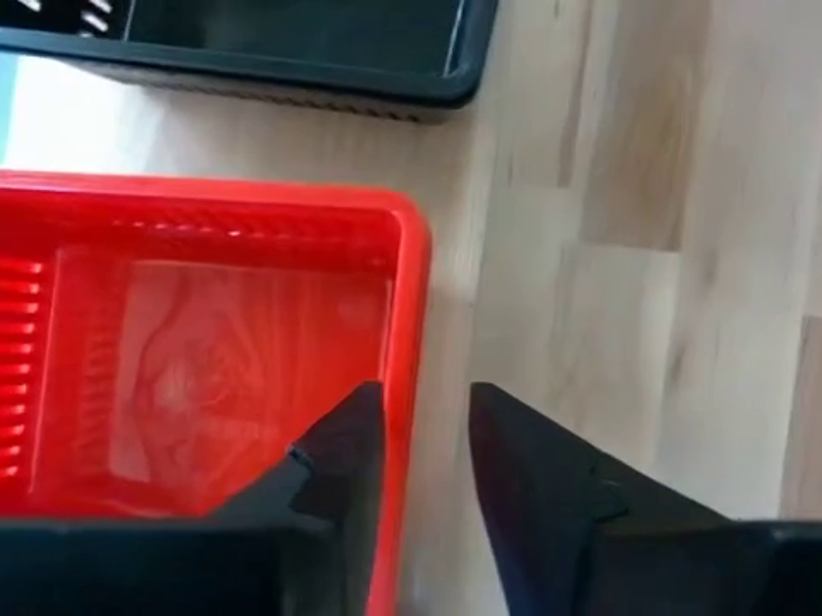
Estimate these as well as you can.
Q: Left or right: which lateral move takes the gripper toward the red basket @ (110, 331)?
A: left
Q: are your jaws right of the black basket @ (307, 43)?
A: yes
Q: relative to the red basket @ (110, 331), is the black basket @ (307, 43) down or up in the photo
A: up
